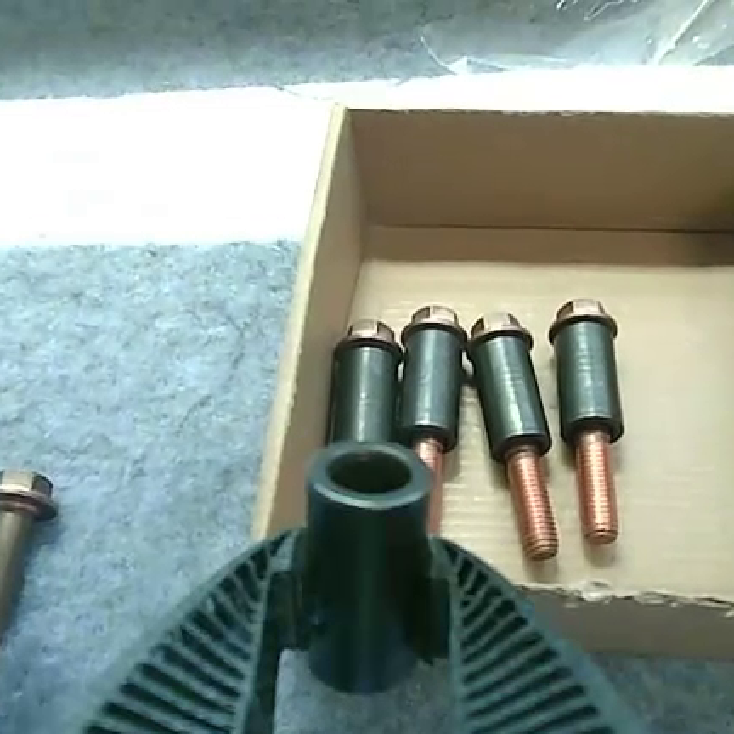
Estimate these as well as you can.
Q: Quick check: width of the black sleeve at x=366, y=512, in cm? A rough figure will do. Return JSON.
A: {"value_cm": 2}
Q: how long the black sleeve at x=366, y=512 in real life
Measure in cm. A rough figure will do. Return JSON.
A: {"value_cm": 4}
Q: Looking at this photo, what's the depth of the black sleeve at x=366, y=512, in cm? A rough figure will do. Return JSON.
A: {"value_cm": 10}
